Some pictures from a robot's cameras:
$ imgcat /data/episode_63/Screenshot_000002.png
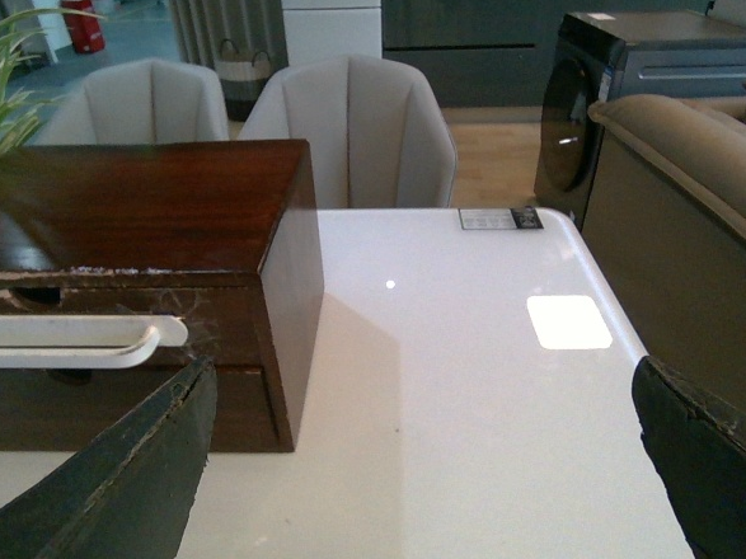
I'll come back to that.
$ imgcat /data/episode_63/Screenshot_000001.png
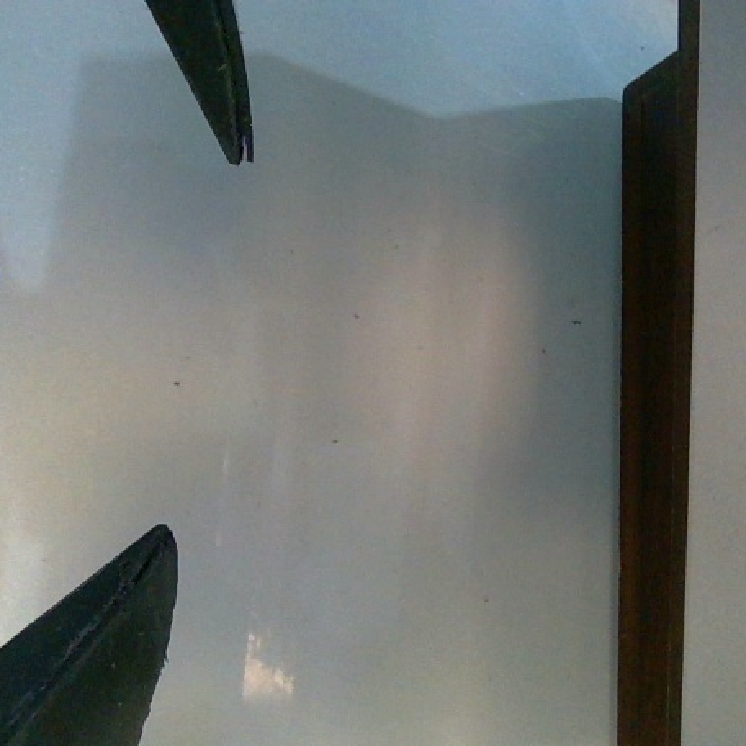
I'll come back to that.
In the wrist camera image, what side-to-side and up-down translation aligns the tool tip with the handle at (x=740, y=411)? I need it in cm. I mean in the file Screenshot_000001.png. Right by 3.6 cm and up by 2.8 cm
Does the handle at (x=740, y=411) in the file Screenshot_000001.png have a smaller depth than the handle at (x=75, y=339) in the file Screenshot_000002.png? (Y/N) Y
